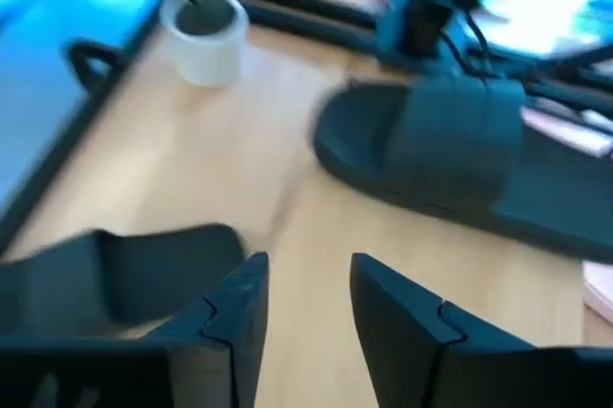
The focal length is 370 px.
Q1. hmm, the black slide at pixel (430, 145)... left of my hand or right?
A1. right

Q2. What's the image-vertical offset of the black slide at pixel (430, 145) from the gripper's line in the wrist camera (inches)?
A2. up by 0.5

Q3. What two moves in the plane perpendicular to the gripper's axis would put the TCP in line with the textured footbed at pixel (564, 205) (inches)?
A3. right by 6.7 and down by 0.8

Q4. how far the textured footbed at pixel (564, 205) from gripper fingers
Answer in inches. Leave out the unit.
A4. 8.3

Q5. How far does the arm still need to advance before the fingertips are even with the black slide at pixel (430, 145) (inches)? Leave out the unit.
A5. 5.3

